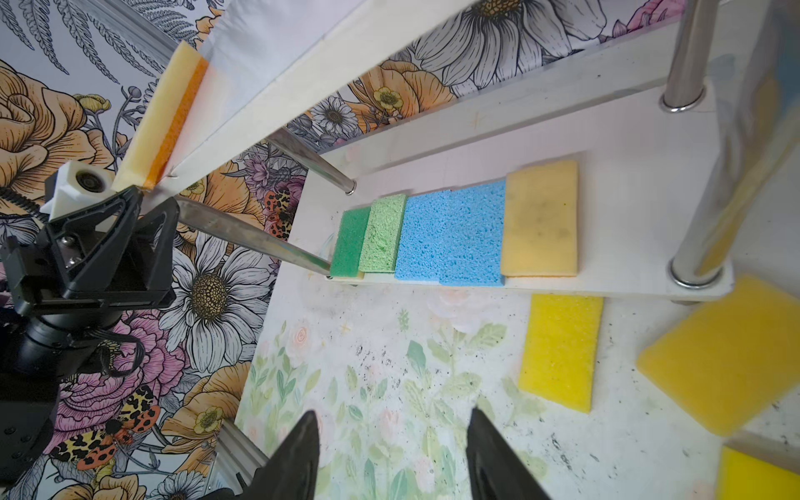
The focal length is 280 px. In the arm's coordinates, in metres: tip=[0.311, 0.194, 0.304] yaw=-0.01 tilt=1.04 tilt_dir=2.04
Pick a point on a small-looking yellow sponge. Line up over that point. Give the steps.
Small-looking yellow sponge: at (556, 373)
Spot straight below the gripper: (551, 402)
Gap right in the picture ≈ 0.011 m
Gap up in the picture ≈ 0.026 m
Picture right, in the arm's axes = (cos(yaw), sin(yaw)) = (cos(-0.01), sin(-0.01)) = (1.000, -0.010)
Picture up, in the arm's axes = (-sin(yaw), cos(yaw)) = (0.010, 1.000)
Move = gap right × picture right + gap up × picture up = 0.011 × (1.000, -0.010) + 0.026 × (0.010, 1.000) = (0.011, 0.026) m
New position = tip + move = (0.311, 0.194) + (0.011, 0.026) = (0.322, 0.220) m
Distance to move = √(0.011² + 0.026²) = 0.028 m
Lined up before moving (within 0.02 m)? 0.028 ≥ 0.02, so no
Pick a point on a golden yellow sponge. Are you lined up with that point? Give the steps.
Golden yellow sponge: at (151, 148)
Spot straight below the gripper: (551, 402)
Gap right in the picture ≈ -0.185 m
Gap up in the picture ≈ 0.174 m
Picture right, in the arm's axes = (cos(yaw), sin(yaw)) = (cos(-0.01), sin(-0.01)) = (1.000, -0.010)
Picture up, in the arm's axes = (-sin(yaw), cos(yaw)) = (0.010, 1.000)
Move = gap right × picture right + gap up × picture up = -0.185 × (1.000, -0.010) + 0.174 × (0.010, 1.000) = (-0.183, 0.176) m
New position = tip + move = (0.311, 0.194) + (-0.183, 0.176) = (0.128, 0.370) m
Distance to move = √((-0.183)² + 0.176²) = 0.254 m
Lined up (within 0.02 m)? 0.254 ≥ 0.02, so no
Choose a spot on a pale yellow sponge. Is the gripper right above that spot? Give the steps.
Pale yellow sponge: at (540, 221)
Spot straight below the gripper: (551, 402)
Gap right in the picture ≈ 0.035 m (measured in the arm's xy plane; from this camera angle, the point appears left of the landing spot)
Gap up in the picture ≈ 0.159 m
Picture right, in the arm's axes = (cos(yaw), sin(yaw)) = (cos(-0.01), sin(-0.01)) = (1.000, -0.010)
Picture up, in the arm's axes = (-sin(yaw), cos(yaw)) = (0.010, 1.000)
Move = gap right × picture right + gap up × picture up = 0.035 × (1.000, -0.010) + 0.159 × (0.010, 1.000) = (0.037, 0.159) m
New position = tip + move = (0.311, 0.194) + (0.037, 0.159) = (0.348, 0.353) m
Distance to move = √(0.037² + 0.159²) = 0.163 m
Lined up (within 0.02 m)? 0.163 ≥ 0.02, so no
